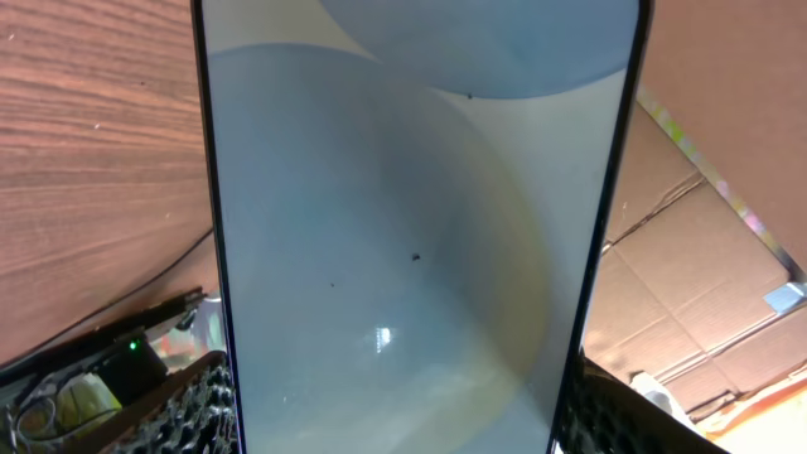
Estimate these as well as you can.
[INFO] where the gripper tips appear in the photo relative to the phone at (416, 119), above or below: below
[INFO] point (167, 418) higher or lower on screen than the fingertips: lower
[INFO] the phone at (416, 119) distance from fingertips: 5.8 centimetres
